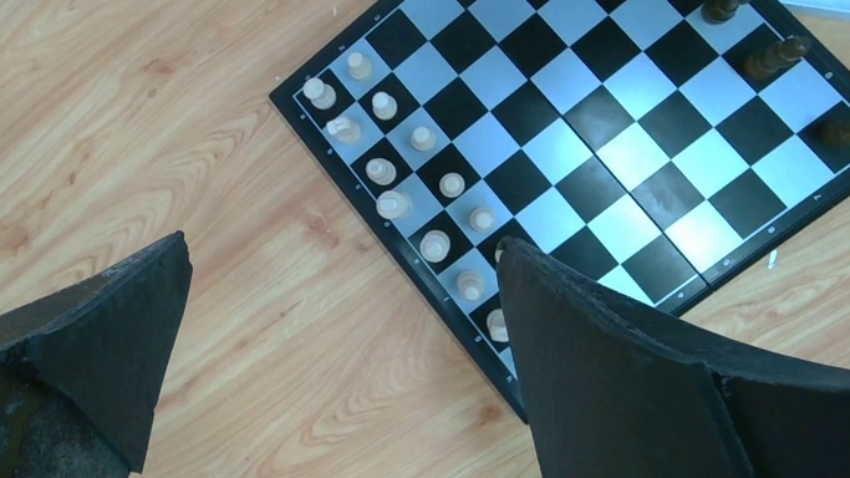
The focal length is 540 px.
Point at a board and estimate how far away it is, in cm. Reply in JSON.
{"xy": [647, 161], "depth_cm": 33.4}
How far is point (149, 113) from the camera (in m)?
0.420
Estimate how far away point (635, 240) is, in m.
0.334
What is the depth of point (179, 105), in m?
0.416
